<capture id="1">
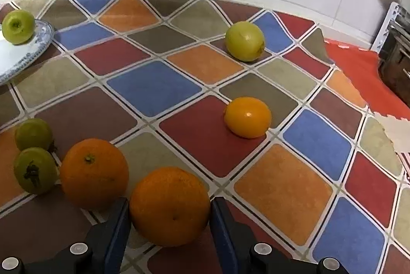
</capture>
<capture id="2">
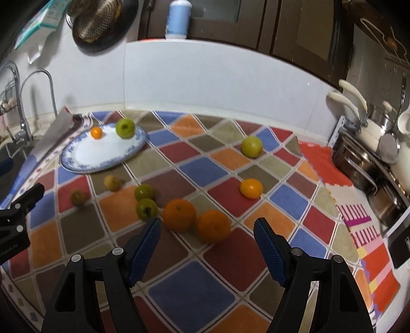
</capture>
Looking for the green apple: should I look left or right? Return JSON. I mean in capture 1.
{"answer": "left"}
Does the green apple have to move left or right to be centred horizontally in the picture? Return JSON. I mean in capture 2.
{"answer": "right"}
